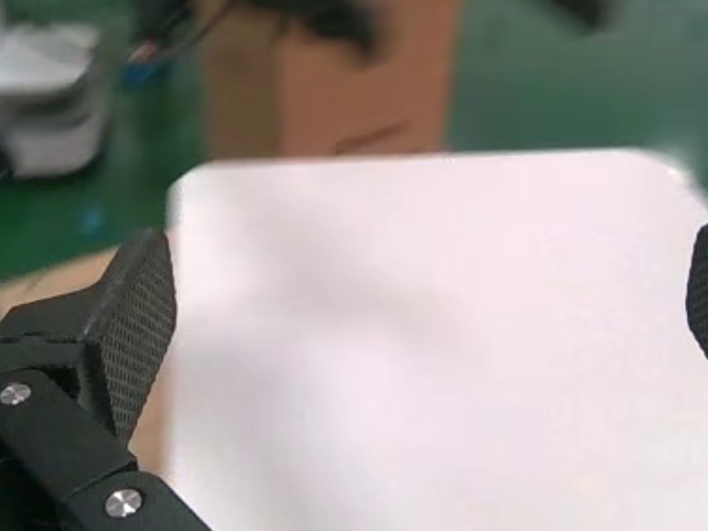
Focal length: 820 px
The surface at (21, 70) sits 215 cm from the camera.
Straight-line distance, the surface at (21, 70) to the surface at (147, 186): 45 cm.
The camera's distance to the surface at (295, 428) comes out to 65 cm.
